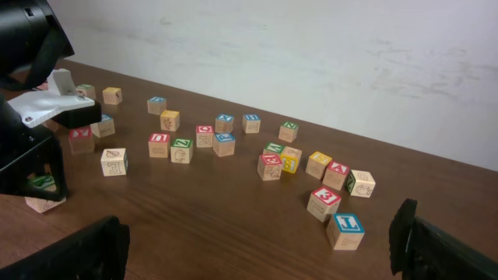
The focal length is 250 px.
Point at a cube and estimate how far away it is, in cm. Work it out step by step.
Position in the image: (345, 229)
Endpoints: (326, 232), (364, 232)
Apparent span = 364 - 326 = 38 px
Physical span ≈ 4.5 cm
Depth = focal length × physical span / apparent span = 250 × 4.5 / 38 = 29.6 cm
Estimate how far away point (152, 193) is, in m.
0.350
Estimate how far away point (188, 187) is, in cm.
36.9
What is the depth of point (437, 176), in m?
0.468
